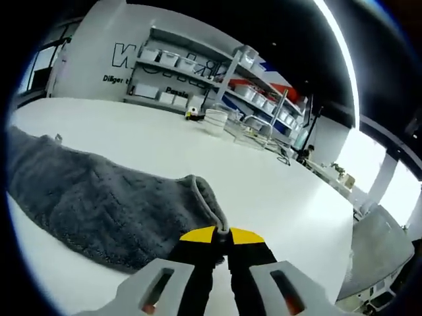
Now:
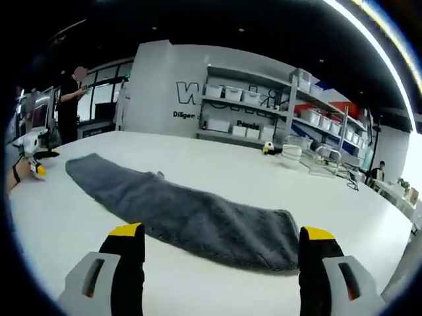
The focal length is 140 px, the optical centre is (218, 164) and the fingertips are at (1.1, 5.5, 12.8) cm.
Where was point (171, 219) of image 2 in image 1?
[46, 195]
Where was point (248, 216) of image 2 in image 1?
[139, 187]
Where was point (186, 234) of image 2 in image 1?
[55, 216]
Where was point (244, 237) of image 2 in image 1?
[123, 221]
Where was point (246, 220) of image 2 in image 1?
[135, 192]
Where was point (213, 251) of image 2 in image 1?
[81, 244]
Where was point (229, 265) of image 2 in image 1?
[103, 265]
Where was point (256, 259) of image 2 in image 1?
[136, 256]
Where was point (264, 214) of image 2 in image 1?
[162, 184]
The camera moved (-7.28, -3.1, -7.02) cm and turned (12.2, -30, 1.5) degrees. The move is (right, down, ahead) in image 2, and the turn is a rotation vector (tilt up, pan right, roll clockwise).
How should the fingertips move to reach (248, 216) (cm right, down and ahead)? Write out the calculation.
Same point in image 1: (139, 187)
Lens distortion: too large to triangulate
Estimated depth ≈ 26.5 cm
Right of the camera ≈ 6.1 cm
Down from the camera ≈ 10.5 cm
From the fingertips = (right, down, depth) - fingertips = (6.1, 10.5, 26.5) - (1.1, 5.5, 12.8) = (5.0, 5.0, 13.7) cm
Between the fingers? no
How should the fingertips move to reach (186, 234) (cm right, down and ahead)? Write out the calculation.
Same point in image 1: (55, 216)
Lens distortion: too large to triangulate
Estimated depth ≈ 19.0 cm
Right of the camera ≈ -5.0 cm
Down from the camera ≈ 10.8 cm
From the fingertips = (right, down, depth) - fingertips = (-5.0, 10.8, 19.0) - (1.1, 5.5, 12.8) = (-6.1, 5.3, 6.2) cm
Between the fingers? no
